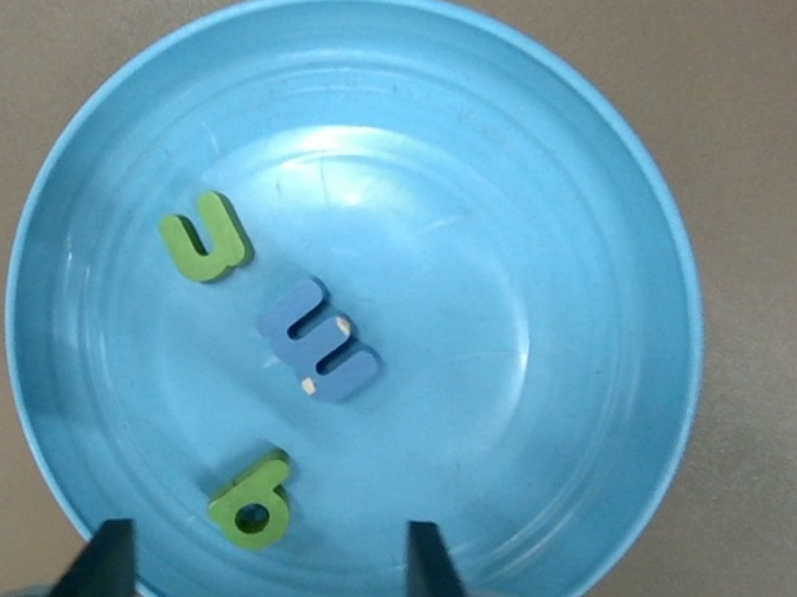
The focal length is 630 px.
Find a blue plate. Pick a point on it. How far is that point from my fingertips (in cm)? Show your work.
Where the fingertips would meet: pixel (268, 570), depth ≈ 16.4 cm
Blue plate: pixel (406, 154), depth ≈ 18.5 cm
Ahead = object depth − fingertip depth = 18.5 − 16.4 = 2.1 cm
Right of the fingertips ≈ 3.9 cm
Down from the fingertips ≈ -11.4 cm
Straight-line distance = √(ahead² + right² + down²) = √(2.1² + 3.9² + (-11.4)²) = 12.2 cm
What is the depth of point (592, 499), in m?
0.186
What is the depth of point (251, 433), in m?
0.211
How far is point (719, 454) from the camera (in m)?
0.196
